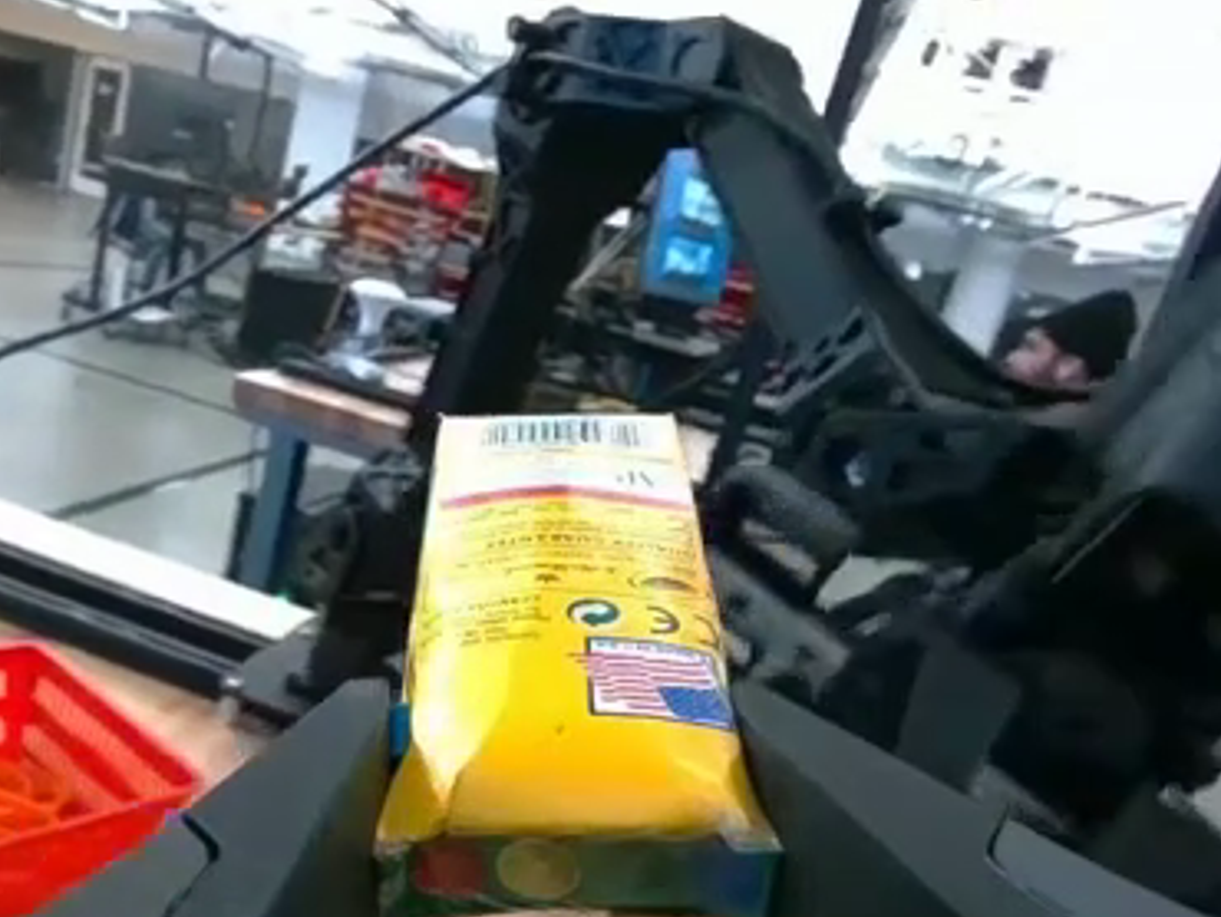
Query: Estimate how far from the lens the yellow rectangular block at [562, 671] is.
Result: The distance between the lens and the yellow rectangular block at [562, 671] is 99 mm.
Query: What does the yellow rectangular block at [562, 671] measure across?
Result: The real-world width of the yellow rectangular block at [562, 671] is close to 30 mm.
